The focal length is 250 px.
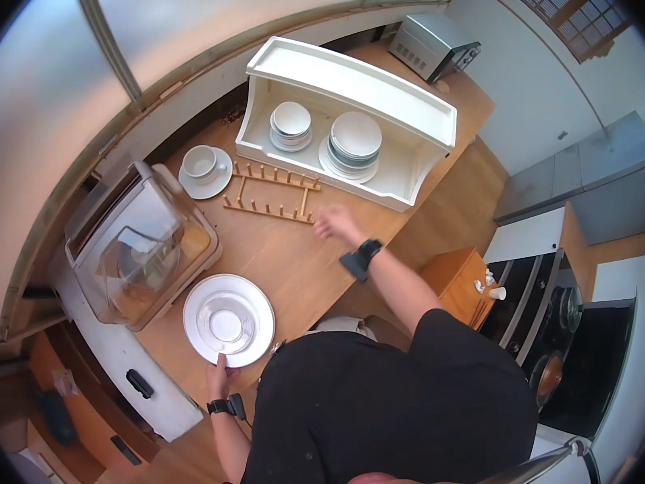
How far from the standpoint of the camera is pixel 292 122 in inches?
24.79

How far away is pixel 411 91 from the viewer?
1.809 feet

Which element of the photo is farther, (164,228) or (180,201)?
(180,201)

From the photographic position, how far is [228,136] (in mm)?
713

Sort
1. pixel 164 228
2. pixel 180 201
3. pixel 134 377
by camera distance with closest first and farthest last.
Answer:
pixel 164 228, pixel 180 201, pixel 134 377

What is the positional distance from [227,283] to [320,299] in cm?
26.2

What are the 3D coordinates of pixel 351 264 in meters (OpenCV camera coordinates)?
(0.060, 0.048, 0.516)

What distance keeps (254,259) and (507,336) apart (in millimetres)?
1201

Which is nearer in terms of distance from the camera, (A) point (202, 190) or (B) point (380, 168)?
(A) point (202, 190)

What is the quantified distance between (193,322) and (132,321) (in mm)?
175

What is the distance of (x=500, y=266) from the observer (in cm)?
135.3

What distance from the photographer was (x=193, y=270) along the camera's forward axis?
51.7cm

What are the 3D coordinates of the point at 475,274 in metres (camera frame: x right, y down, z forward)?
(0.841, 0.173, 1.166)

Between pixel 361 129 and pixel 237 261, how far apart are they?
1.695 ft

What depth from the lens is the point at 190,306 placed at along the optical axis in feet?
1.936

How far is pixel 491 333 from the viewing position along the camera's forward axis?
3.641 feet

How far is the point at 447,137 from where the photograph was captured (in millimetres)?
555

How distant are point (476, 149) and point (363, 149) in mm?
1860

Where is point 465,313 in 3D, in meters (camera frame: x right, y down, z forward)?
(0.767, 0.380, 1.131)

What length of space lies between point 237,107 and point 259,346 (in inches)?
29.76

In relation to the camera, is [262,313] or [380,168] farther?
[380,168]

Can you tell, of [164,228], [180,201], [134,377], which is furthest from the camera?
[134,377]

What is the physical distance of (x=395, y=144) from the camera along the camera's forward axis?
770mm
